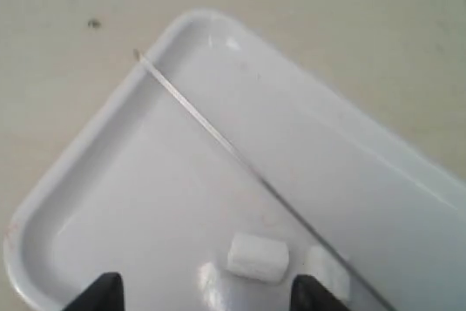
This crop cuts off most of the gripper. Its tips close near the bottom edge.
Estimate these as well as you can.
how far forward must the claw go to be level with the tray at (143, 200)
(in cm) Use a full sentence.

Along the tool axis, the tray at (143, 200) sits beyond the tool tip by 9.0 centimetres.

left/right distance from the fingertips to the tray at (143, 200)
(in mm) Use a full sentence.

Seen from the wrist camera, the tray at (143, 200) is offset from the fingertips by 32 millimetres to the left.

